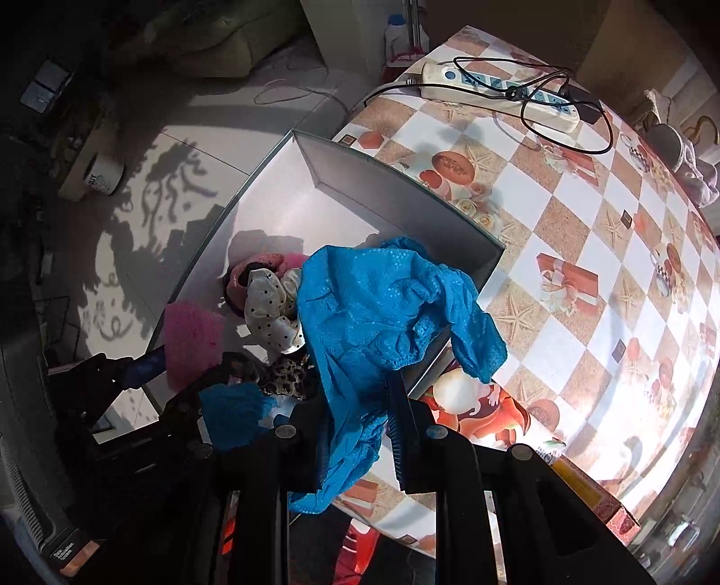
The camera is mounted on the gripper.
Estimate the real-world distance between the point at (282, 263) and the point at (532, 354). Roughly 27.6 centimetres.
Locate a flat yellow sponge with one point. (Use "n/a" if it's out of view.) n/a
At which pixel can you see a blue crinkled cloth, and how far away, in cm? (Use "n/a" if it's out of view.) (383, 315), 10.0 centimetres
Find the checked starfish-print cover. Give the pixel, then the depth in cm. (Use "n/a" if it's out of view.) (585, 225), 24.8 centimetres
